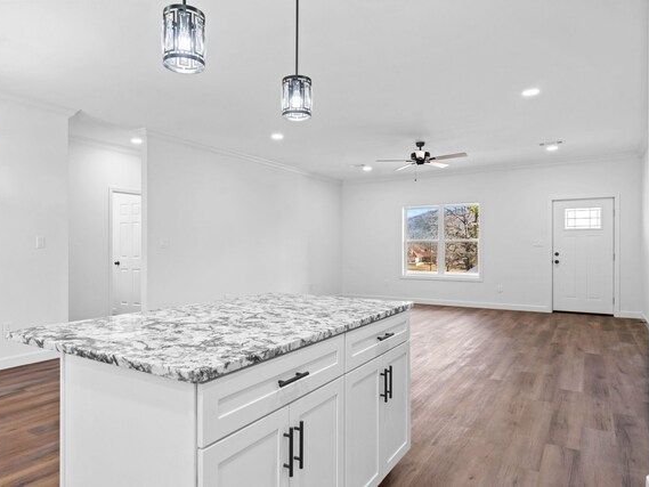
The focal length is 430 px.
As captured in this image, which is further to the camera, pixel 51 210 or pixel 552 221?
pixel 552 221

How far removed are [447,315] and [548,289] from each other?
1900mm

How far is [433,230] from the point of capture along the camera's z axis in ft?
28.8

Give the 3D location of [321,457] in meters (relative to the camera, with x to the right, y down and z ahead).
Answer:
(-0.01, 0.78, 1.57)

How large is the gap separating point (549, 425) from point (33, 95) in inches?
203

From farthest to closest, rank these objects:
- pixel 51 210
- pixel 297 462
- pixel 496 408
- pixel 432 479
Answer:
pixel 51 210, pixel 496 408, pixel 432 479, pixel 297 462

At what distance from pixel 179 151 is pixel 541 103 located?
173 inches

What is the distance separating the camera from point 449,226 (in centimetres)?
860

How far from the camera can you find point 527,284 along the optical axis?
778 centimetres

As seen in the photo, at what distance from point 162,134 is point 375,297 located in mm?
5605

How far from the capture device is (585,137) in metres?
5.88

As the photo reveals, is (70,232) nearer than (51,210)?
No

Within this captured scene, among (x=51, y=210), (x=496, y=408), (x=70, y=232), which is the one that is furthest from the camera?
(x=70, y=232)

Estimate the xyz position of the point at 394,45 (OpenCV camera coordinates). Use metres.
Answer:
(0.50, -1.43, 3.13)

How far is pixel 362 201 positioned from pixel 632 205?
15.6 feet

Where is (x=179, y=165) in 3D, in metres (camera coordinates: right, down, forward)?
(-1.97, -1.05, 5.79)

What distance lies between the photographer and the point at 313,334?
152cm

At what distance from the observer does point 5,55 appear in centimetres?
322

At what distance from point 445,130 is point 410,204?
11.3 feet

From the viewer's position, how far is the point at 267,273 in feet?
24.4

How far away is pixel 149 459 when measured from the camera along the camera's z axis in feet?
3.93

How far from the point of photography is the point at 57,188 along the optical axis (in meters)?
4.47

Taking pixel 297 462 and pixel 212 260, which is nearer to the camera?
pixel 297 462
